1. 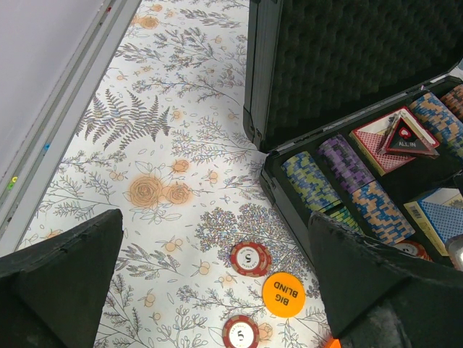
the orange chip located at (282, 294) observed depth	35.2 centimetres
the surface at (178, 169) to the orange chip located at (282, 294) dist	19.8 centimetres
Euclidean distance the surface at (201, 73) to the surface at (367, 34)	23.8 centimetres
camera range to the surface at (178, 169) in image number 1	40.7 centimetres
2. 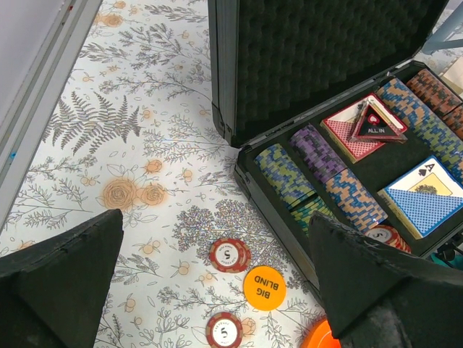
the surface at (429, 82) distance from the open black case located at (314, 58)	18.5 centimetres
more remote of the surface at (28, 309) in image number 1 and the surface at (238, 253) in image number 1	The surface at (238, 253) in image number 1
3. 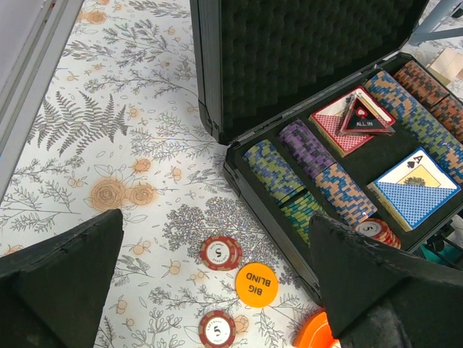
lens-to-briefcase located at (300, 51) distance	35.8 centimetres
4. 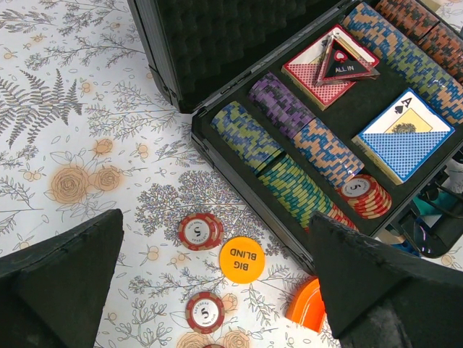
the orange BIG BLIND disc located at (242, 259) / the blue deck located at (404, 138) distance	21.0 centimetres
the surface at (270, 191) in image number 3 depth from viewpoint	34.3 centimetres
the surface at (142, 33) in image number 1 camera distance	50.2 centimetres
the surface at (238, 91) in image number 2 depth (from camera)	30.9 centimetres
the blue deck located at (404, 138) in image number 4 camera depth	32.6 centimetres
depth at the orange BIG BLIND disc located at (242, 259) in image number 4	33.0 centimetres
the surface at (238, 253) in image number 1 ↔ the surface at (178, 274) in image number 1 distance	7.3 centimetres
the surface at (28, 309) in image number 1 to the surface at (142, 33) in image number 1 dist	51.3 centimetres
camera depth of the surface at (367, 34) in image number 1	34.1 centimetres
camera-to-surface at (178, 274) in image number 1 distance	35.2 centimetres
